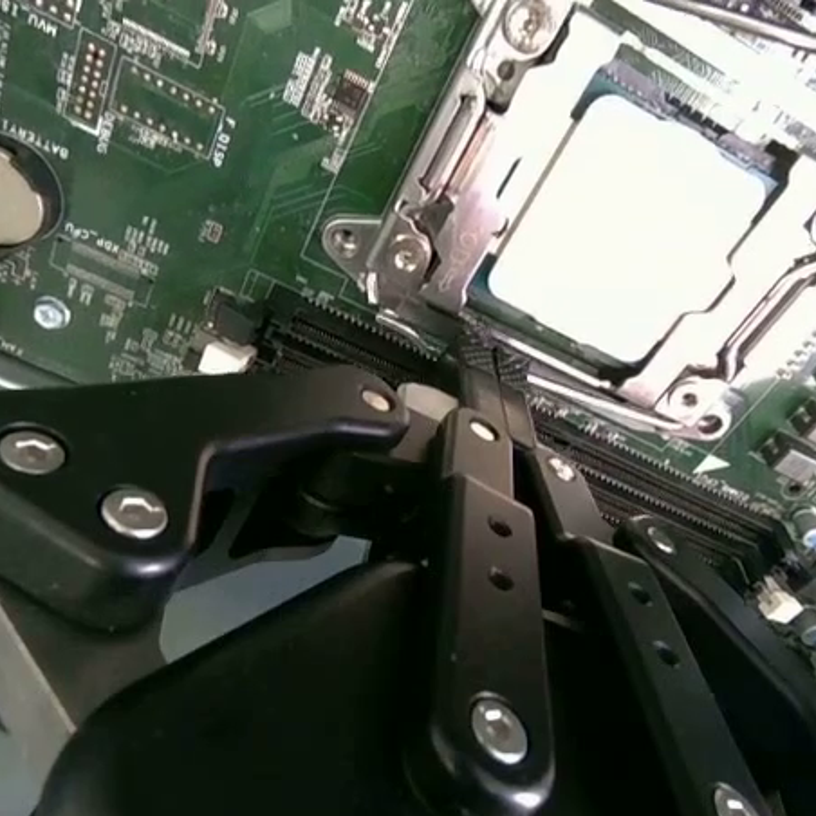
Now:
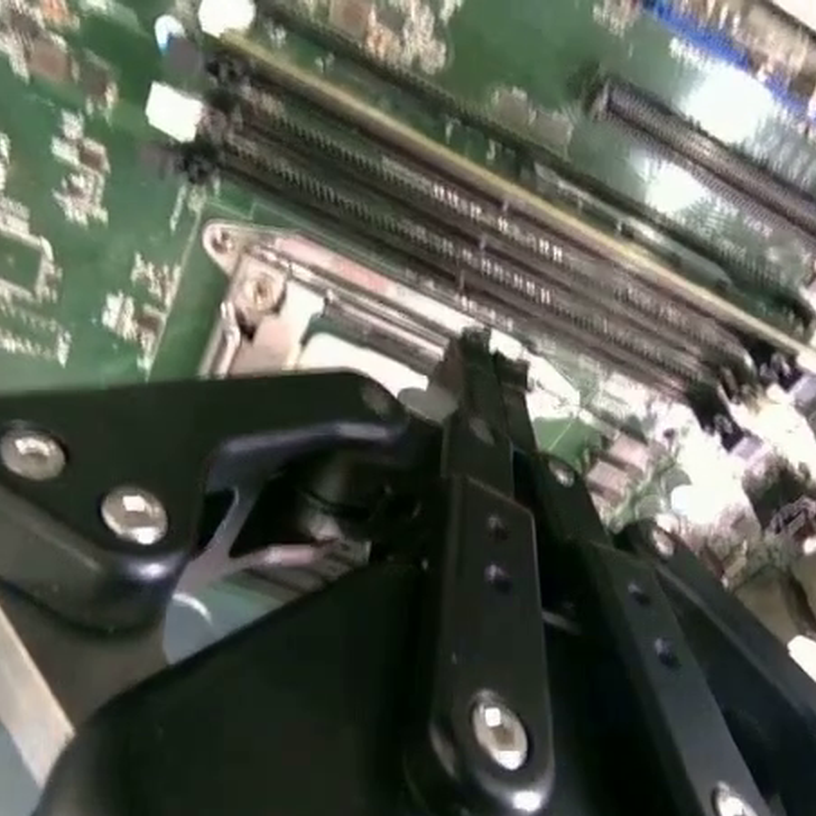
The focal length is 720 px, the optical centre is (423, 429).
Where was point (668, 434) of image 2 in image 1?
out of view
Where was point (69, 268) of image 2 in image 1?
[249, 7]
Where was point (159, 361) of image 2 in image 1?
[352, 161]
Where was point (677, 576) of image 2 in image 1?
on the gripper
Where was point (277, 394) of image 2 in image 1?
on the gripper
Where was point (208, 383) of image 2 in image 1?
on the gripper
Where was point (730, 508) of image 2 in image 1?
out of view
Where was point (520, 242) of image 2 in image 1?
out of view
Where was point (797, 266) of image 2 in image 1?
out of view
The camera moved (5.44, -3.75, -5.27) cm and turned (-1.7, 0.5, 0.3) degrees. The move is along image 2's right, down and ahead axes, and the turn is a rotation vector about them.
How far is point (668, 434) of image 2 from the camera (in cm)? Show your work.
Same point in image 1: out of view, so can't triangulate
Depth by eye ≈ 19.4 cm
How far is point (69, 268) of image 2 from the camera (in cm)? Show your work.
Same point in image 1: (249, 7)
Lens distortion: small
With the camera's turn undone = (249, 7) rotated by (1.7, -0.5, -0.3) degrees = (237, -22)
Disparity in y = -22 - 268 = -290 px
Pixels from centre = -22 - 429 = -451 px
Depth = (focal length * move down - pixels from centre * move ahead) / disparity = (720 * (-3.75) - (-451) * (-5.27)) / (-290) = (-2700 - 2376.77) / (-290) = -5076.77 / (-290) = 17.5 cm
